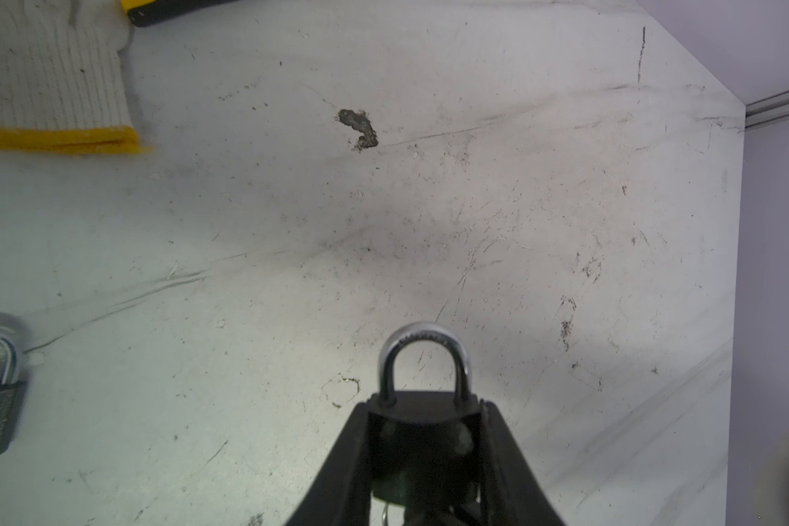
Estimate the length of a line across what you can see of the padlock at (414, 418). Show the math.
Real size ~ 3.0 cm
Edge pixels: (371, 420), (479, 416)
Size in the image = sqrt((479 - 371)**2 + (420 - 416)**2) = 108 px
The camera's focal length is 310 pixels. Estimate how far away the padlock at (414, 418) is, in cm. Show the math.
Depth = focal length * real size / size in the image = 310 * 3.0 / 108 = 8.6 cm
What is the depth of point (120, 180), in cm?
16.3
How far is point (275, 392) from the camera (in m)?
0.191
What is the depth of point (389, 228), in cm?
22.7
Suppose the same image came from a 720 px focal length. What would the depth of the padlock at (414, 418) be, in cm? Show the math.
Depth = focal length * real size / size in the image = 720 * 3.0 / 108 = 20.0 cm
